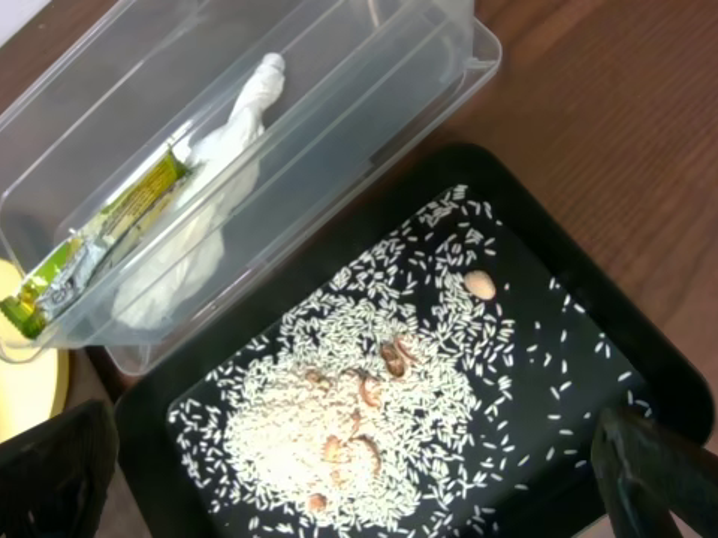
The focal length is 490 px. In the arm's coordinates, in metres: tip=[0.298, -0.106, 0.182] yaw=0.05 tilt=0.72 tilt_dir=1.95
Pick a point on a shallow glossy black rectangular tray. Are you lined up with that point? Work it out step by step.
Shallow glossy black rectangular tray: pixel (551, 513)
Where the gripper would land if lowered vertically: (440, 408)
Offset right in the image ≈ 0.054 m
Offset up in the image ≈ -0.050 m
Image right, in the arm's axes = (cos(yaw), sin(yaw)) = (cos(0.05), sin(0.05)) = (0.999, 0.050)
Image up, in the arm's axes = (-sin(yaw), cos(yaw)) = (-0.050, 0.999)
Move = offset right × image right + offset up × image up = 0.054 × (0.999, 0.050) + (-0.050) × (-0.050, 0.999) = (0.056, -0.047) m
Goal = tip + move = (0.298, -0.106) + (0.056, -0.047) = (0.354, -0.153) m
Distance to move = √(0.056² + (-0.047)²) = 0.073 m
Lined up (within 0.02 m)? 0.073 ≥ 0.02, so no
